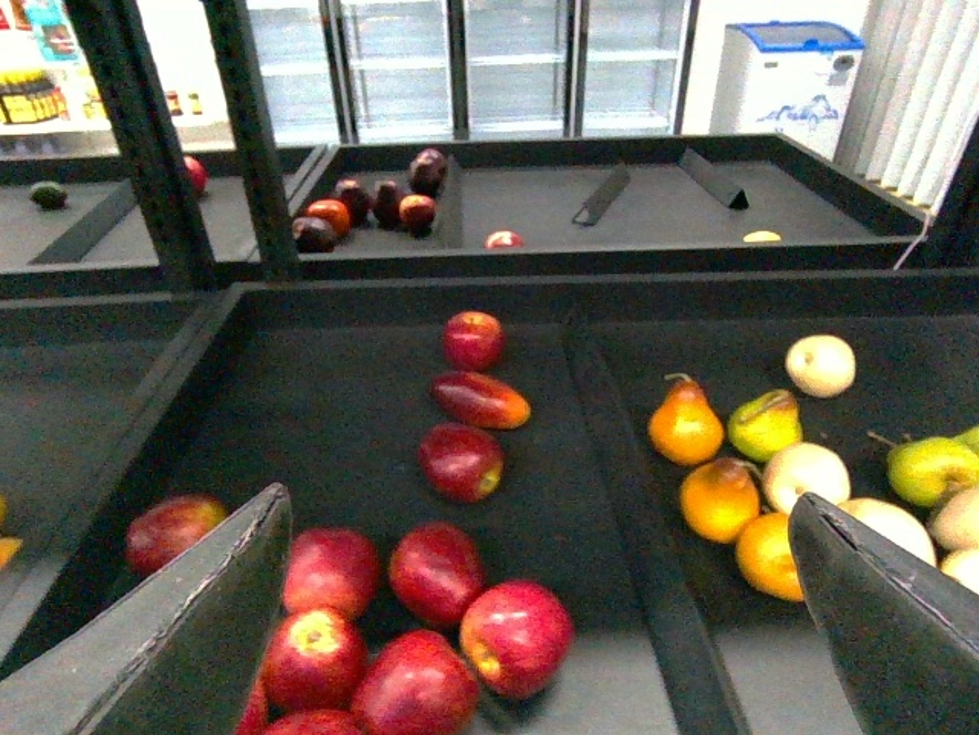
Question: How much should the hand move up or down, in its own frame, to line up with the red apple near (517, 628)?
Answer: Down: 31.8 centimetres.

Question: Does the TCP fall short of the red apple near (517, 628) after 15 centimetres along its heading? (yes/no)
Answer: Yes.

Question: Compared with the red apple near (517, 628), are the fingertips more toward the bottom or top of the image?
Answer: Top.

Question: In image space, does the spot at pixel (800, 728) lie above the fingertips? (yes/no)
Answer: No.

